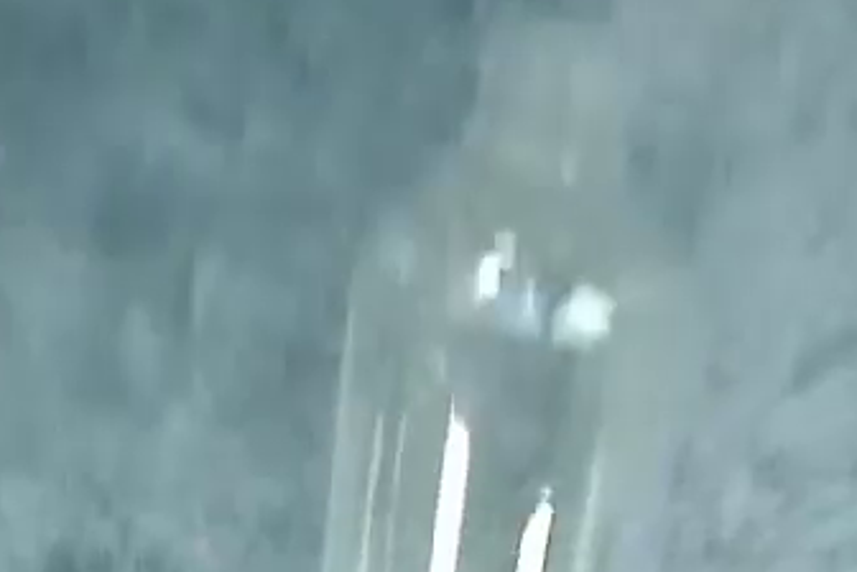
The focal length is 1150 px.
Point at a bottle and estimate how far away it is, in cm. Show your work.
Position in the image: (519, 340)
Endpoints: (333, 485), (652, 524)
Size in pixels = √((652 − 333)² + (524 − 485)²) = 321 px
Physical size ≈ 4.8 cm
Distance = focal length × physical size / size in pixels = 1150 × 4.8 / 321 = 17.2 cm
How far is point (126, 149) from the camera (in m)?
0.15
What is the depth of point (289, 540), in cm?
17.1
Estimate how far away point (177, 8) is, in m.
0.14
